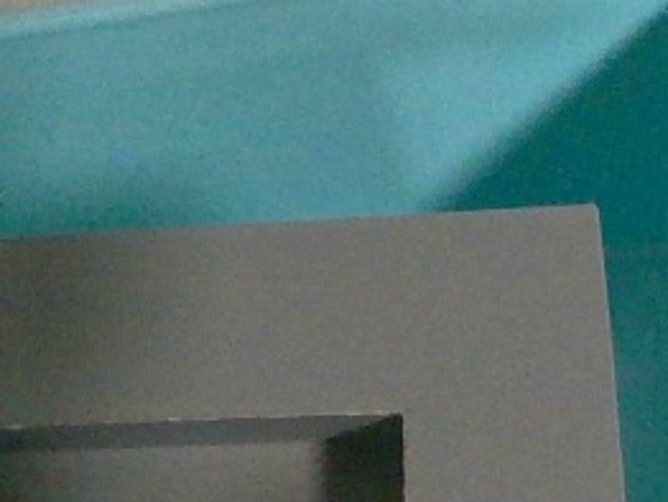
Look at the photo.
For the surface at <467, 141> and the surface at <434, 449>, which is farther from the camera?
The surface at <467, 141>.

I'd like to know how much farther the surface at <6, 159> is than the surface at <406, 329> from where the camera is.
12.4 centimetres.

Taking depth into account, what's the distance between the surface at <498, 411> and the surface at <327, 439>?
2.0 centimetres.

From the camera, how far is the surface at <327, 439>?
10.2 centimetres.

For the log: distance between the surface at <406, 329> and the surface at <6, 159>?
14.7 centimetres.

